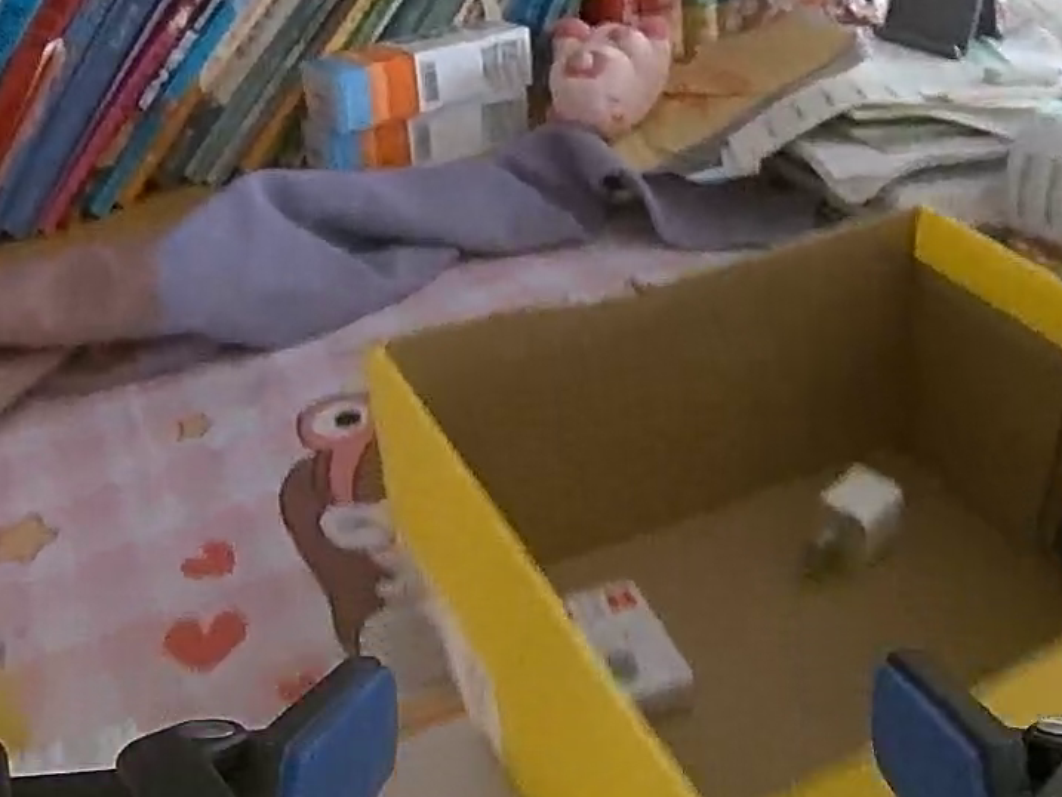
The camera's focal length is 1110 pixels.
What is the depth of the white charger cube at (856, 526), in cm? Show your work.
Physical size ≈ 4.3 cm
Endpoints: (848, 570), (868, 467)
Apparent size = sqrt((868 - 848)^2 + (570 - 467)^2) = 105 px
Distance from the camera = focal length * physical size / apparent size = 1110 * 4.3 / 105 = 45.5 cm
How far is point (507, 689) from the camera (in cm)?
31.4
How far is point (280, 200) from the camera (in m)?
0.62
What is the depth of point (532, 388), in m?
0.40
